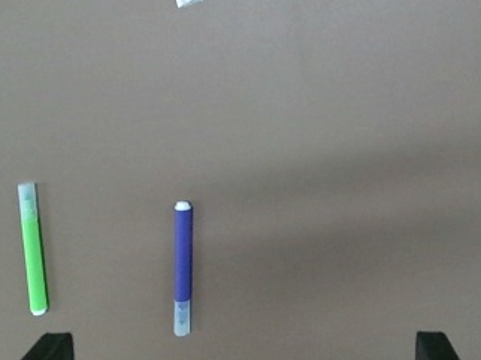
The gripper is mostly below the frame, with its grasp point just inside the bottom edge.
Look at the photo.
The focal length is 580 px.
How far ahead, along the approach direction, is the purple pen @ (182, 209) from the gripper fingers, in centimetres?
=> 37.6 cm
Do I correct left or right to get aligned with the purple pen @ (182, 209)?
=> left
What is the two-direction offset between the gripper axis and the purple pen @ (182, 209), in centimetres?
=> left by 8.4 cm, down by 4.8 cm
